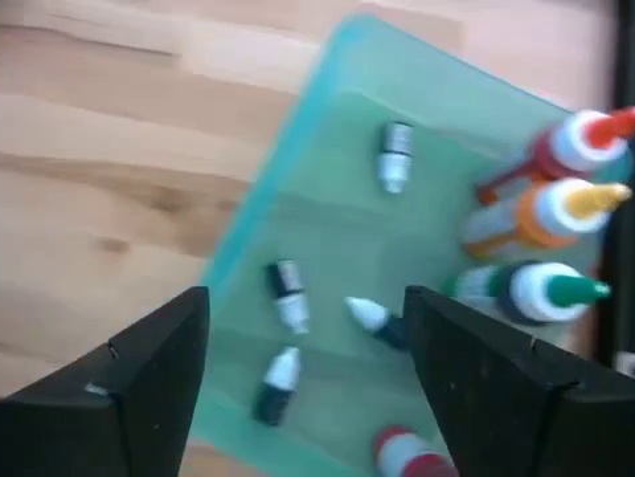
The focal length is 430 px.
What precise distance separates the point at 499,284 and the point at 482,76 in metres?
0.182

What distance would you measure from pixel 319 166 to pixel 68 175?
0.589 feet

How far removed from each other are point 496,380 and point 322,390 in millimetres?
222

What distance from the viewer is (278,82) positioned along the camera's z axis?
0.319 m

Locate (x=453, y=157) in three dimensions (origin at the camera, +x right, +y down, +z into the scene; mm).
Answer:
(97, -59, 324)

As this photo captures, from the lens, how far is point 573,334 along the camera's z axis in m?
0.313

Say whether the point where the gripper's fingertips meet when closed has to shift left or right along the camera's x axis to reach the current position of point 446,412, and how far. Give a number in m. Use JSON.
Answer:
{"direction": "right", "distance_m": 0.028}

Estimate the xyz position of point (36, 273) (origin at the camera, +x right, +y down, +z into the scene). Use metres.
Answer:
(-0.192, 0.024, 0.276)

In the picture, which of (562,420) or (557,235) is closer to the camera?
(562,420)

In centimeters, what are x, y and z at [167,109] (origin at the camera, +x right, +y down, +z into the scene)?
(-11.1, -9.5, 30.6)

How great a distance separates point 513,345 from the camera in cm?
7.9

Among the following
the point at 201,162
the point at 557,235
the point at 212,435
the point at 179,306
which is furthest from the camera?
the point at 201,162

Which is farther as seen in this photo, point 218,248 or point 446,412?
point 218,248

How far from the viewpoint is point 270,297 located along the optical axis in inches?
11.49

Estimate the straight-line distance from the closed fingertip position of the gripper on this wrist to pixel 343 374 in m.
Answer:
0.194

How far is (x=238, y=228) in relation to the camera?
0.297 m

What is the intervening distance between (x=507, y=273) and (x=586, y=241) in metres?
0.130

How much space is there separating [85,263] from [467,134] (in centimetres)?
28.8

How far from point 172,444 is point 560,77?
37.7 cm

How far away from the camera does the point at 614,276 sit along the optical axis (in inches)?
12.19

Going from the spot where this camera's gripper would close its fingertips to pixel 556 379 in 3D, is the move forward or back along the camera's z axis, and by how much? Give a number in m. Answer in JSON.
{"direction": "back", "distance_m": 0.042}

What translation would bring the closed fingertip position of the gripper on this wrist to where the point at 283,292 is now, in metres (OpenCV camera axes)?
(-0.022, 0.017, 0.169)

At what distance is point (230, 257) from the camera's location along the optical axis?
293 millimetres

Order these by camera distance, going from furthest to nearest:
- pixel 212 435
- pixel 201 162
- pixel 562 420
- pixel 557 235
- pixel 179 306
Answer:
pixel 201 162 > pixel 212 435 > pixel 557 235 > pixel 179 306 > pixel 562 420

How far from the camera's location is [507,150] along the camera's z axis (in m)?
0.329

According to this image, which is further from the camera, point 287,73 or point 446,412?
point 287,73

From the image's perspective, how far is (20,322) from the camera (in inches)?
10.60
